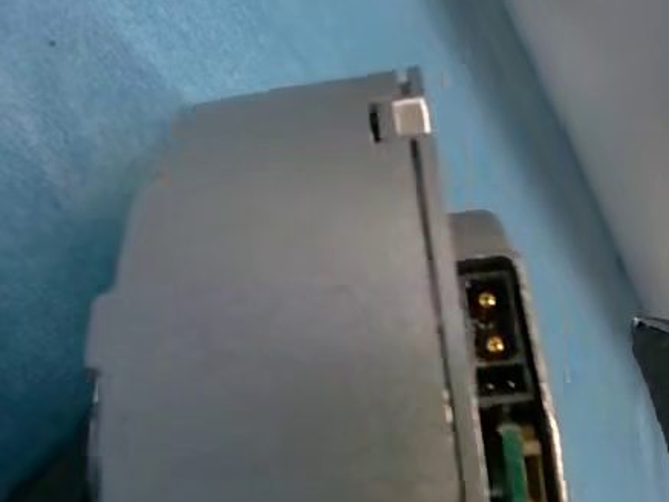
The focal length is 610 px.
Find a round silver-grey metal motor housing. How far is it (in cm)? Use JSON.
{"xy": [293, 383], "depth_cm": 6.0}
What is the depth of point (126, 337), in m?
0.062
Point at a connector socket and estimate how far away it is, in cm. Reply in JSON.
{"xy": [498, 337], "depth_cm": 7.5}
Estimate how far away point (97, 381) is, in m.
0.062
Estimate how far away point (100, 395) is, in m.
0.061
